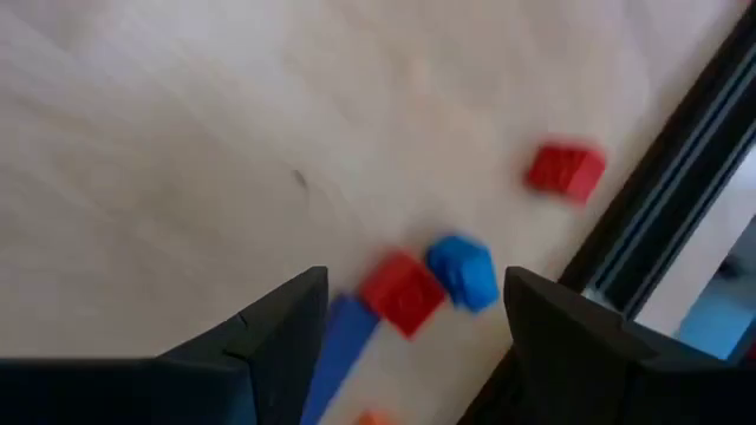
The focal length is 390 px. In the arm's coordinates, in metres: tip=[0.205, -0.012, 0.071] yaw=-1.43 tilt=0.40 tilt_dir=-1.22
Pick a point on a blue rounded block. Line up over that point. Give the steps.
Blue rounded block: at (457, 257)
Spot straight below the gripper: (334, 207)
Gap right in the image ≈ 0.060 m
Gap up in the image ≈ -0.030 m
Image right, in the arm's axes = (cos(yaw), sin(yaw)) = (cos(-1.43), sin(-1.43)) = (0.140, -0.990)
Image up, in the arm's axes = (-sin(yaw), cos(yaw)) = (0.990, 0.140)
Move = gap right * image right + gap up * image up = 0.060 * (0.140, -0.990) + (-0.030) * (0.990, 0.140) = (-0.021, -0.064) m
New position = tip + move = (0.205, -0.012) + (-0.021, -0.064) = (0.184, -0.076) m
Length of the move = sqrt((-0.021)^2 + (-0.064)^2) = 0.067 m
Already lined up (within 0.02 m)? 0.067 >= 0.02, so no
